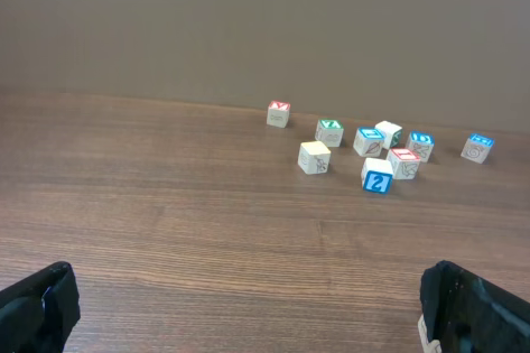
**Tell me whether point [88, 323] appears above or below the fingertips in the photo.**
In the photo, point [88, 323] is below the fingertips.

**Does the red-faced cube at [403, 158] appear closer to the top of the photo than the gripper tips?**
Yes.

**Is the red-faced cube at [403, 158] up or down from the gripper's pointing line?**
In the gripper frame, pointing straight at the red-faced cube at [403, 158] requires the gripper to move down.

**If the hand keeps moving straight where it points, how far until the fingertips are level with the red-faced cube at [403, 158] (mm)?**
The red-faced cube at [403, 158] lies ahead of the gripper tips, along the gripper axis, by 341 mm.

